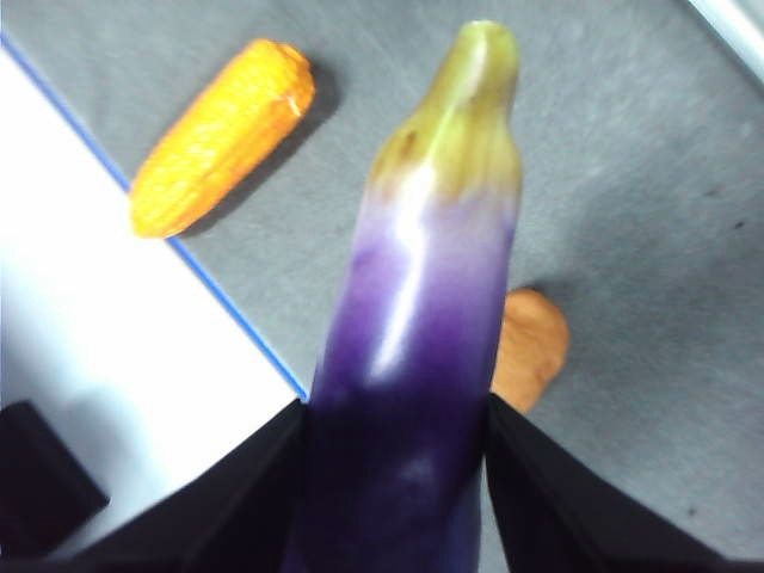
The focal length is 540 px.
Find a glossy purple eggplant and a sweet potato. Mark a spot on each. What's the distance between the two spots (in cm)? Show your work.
Glossy purple eggplant: at (412, 359), depth ≈ 10.2 cm
Sweet potato: at (534, 346), depth ≈ 26.5 cm
Gap across the image ≈ 6.8 cm
Depth gap = 26.5 - 10.2 = 16.3 cm
Distance = √(gap across the image² + depth gap²) = √(6.8² + 16.3²) = 17.7 cm
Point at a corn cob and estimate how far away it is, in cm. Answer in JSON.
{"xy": [221, 136], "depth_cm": 28.9}
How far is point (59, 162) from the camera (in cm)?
33.1
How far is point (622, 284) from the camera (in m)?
0.312
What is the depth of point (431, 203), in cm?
10.6
